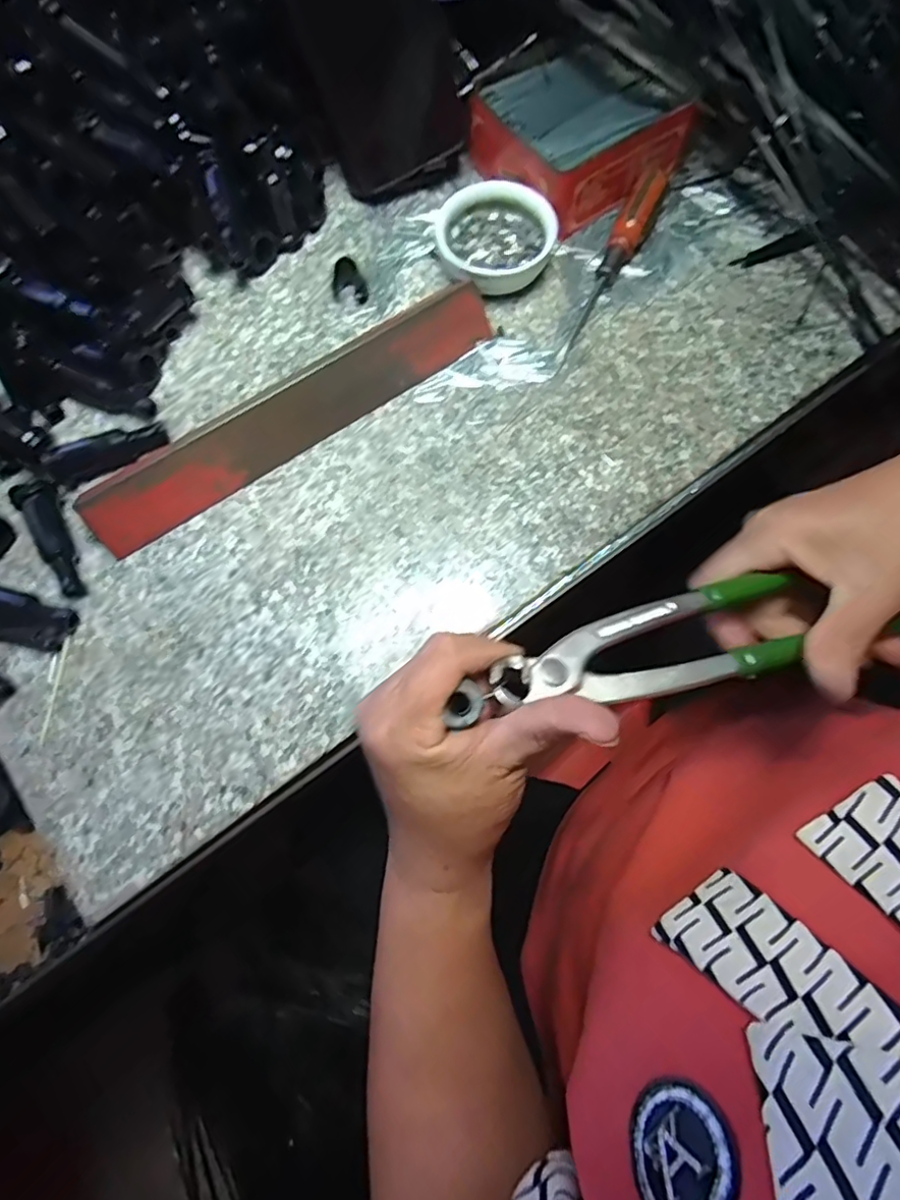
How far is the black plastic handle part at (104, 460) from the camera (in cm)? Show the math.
Endpoints: (47, 476), (162, 424)
Real span ≈ 7.1 cm
Span in pixels = √((162 - 47)² + (476 - 424)²) = 126 px
Focal length ≈ 600 px
Depth = focal length · real span / span in pixels = 600 · 7.1 / 126 = 33.8 cm
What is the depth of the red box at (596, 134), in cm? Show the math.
Endpoints: (469, 127), (694, 127)
Real span ≈ 14.6 cm
Span in pixels = 694 - 469 = 225 px
Depth = focal length · real span / span in pixels = 600 · 14.6 / 225 = 38.9 cm
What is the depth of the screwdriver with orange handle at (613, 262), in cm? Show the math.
Endpoints: (659, 168), (559, 369)
Real span ≈ 13.9 cm
Span in pixels = √((659 - 559)² + (369 - 168)²) = 225 px
Depth = focal length · real span / span in pixels = 600 · 13.9 / 225 = 37.1 cm
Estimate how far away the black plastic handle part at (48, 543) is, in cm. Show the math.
Endpoints: (25, 482), (86, 594)
Real span ≈ 7.1 cm
Span in pixels = √((86 - 25)² + (594 - 482)²) = 128 px
Depth = focal length · real span / span in pixels = 600 · 7.1 / 128 = 33.3 cm
